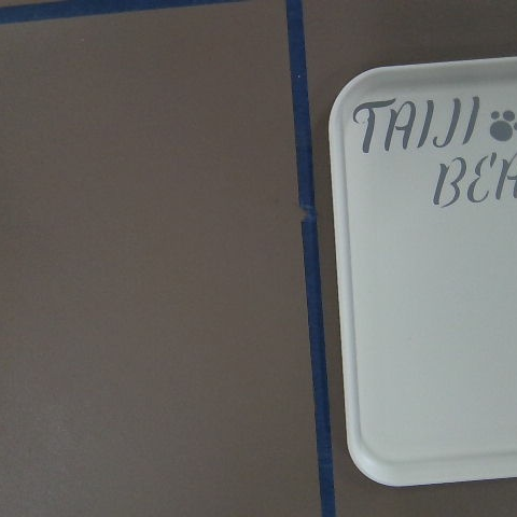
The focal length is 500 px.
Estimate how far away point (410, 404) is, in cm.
33.3
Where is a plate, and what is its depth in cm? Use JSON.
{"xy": [466, 324], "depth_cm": 32.7}
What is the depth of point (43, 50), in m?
0.309
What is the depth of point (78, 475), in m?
0.344
